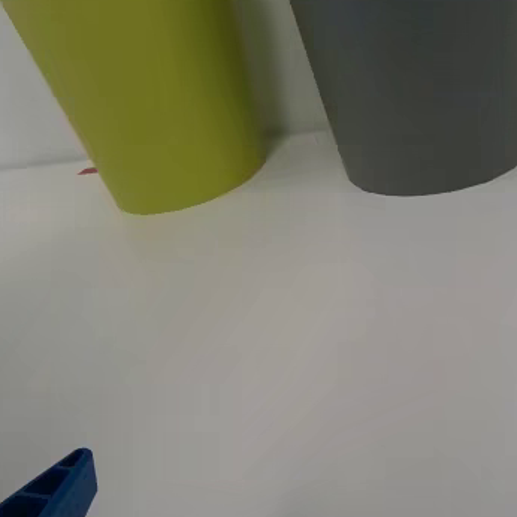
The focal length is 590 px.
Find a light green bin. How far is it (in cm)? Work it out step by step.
Location: (144, 57)
Opposite edges: (52, 90), (240, 35)
Apparent size = √((240 - 52)² + (90 - 35)²) = 196 px
Real size ≈ 16.8 cm
Depth = focal length × real size / apparent size = 590 × 16.8 / 196 = 50.6 cm
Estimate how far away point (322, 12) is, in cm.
39.8
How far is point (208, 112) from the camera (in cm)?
51.0
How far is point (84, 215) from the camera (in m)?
0.59
